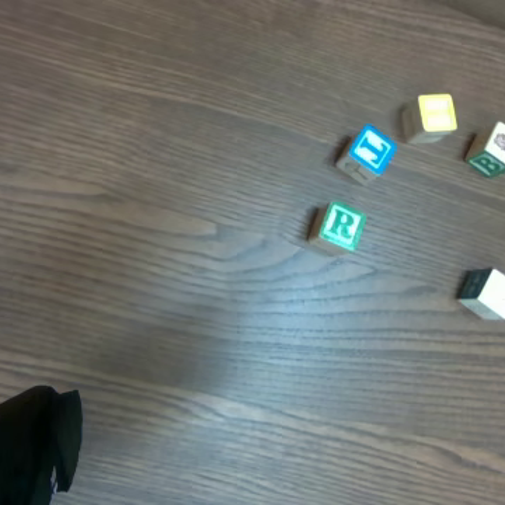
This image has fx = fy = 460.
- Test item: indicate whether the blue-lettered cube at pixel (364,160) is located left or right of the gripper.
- That's right.
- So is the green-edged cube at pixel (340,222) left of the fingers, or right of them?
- Right.
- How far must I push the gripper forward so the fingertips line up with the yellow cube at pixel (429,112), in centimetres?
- It's 30.3 centimetres.
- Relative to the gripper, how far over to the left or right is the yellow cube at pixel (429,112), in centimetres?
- 11.7 centimetres to the right to line up with the yellow cube at pixel (429,112).
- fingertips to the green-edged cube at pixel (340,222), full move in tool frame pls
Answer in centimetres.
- Using the gripper's own axes, the move from the fingertips to the green-edged cube at pixel (340,222) is 4.2 centimetres to the right, 5.4 centimetres down and 24.0 centimetres forward.
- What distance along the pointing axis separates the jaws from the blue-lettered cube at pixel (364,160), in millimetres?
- Estimated 269 millimetres.
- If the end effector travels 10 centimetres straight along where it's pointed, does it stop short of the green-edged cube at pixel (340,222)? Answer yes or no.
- Yes
